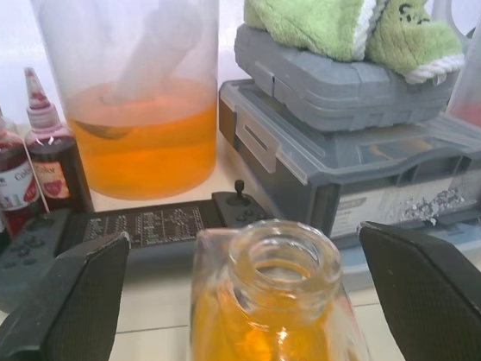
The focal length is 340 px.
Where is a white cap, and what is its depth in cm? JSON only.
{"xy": [42, 112], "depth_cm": 25.7}
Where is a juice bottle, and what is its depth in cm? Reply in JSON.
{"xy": [0, 153], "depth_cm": 24.6}
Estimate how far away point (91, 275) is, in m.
0.071
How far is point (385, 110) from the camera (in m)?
0.245
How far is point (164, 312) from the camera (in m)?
0.241
